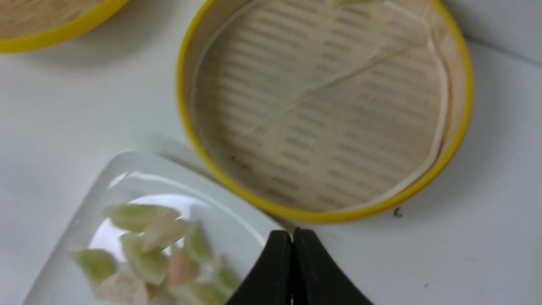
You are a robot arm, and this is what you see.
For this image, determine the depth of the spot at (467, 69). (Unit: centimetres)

The spot at (467, 69) sits about 34.2 centimetres away.

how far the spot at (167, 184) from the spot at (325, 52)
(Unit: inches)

~8.4 inches

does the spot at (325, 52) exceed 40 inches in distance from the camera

no

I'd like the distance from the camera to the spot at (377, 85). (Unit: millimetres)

Roughly 396 millimetres.

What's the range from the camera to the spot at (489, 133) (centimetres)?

Roughly 38.6 centimetres from the viewpoint.

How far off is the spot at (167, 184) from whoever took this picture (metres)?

Somewhere near 0.406 metres.

